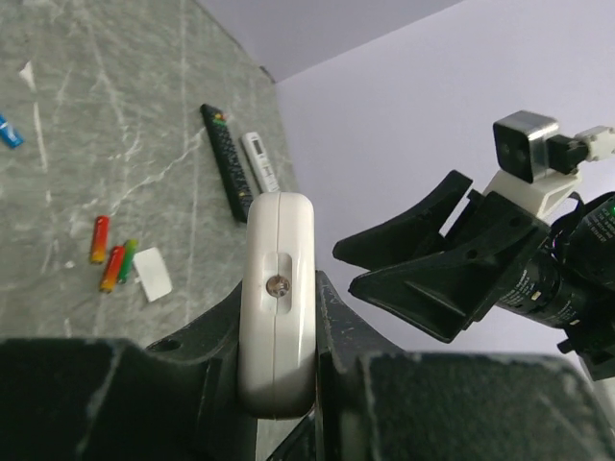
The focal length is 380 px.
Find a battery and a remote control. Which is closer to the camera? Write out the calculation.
Battery: at (110, 278), depth ≈ 31.7 cm
Remote control: at (251, 139), depth ≈ 64.6 cm
Compare the depths: 31.7 < 64.6
Closer: battery
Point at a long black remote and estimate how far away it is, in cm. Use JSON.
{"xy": [232, 172], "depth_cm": 54.9}
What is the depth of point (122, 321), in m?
0.327
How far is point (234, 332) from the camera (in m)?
0.086
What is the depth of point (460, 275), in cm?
24.5
